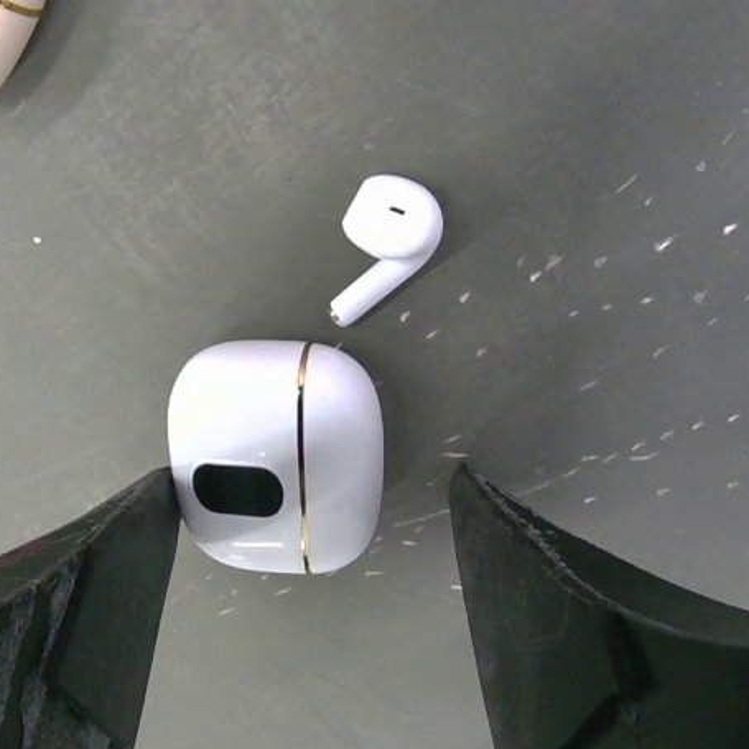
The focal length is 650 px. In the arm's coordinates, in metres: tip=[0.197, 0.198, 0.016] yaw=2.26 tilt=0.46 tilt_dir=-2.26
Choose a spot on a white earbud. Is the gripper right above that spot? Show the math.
White earbud: pixel (394, 221)
Going straight down, the gripper lands at: (314, 487)
Offset right in the image: about 0.015 m
Offset up in the image: about 0.062 m
Image right, in the arm's axes = (cos(yaw), sin(yaw)) = (cos(2.26), sin(2.26)) = (-0.636, 0.772)
Image up, in the arm's axes = (-sin(yaw), cos(yaw)) = (-0.772, -0.636)
Move = offset right * image right + offset up * image up = 0.015 * (-0.636, 0.772) + 0.062 * (-0.772, -0.636) = (-0.057, -0.028) m
Target = tip + move = (0.197, 0.198) + (-0.057, -0.028) = (0.140, 0.170) m
Distance to move = sqrt((-0.057)^2 + (-0.028)^2) = 0.064 m
Lined up (within 0.02 m)? 0.064 >= 0.02, so no
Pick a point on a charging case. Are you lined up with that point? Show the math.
Charging case: pixel (274, 423)
Going straight down, the gripper lands at: (314, 487)
Offset right in the image: about -0.006 m
Offset up in the image: about 0.024 m
Image right, in the arm's axes = (cos(yaw), sin(yaw)) = (cos(2.26), sin(2.26)) = (-0.636, 0.772)
Image up, in the arm's axes = (-sin(yaw), cos(yaw)) = (-0.772, -0.636)
Move = offset right * image right + offset up * image up = -0.006 * (-0.636, 0.772) + 0.024 * (-0.772, -0.636) = (-0.015, -0.020) m
Target = tip + move = (0.197, 0.198) + (-0.015, -0.020) = (0.182, 0.178) m
Distance to move = sqrt((-0.015)^2 + (-0.020)^2) = 0.025 m
Lined up (within 0.02 m)? 0.025 >= 0.02, so no
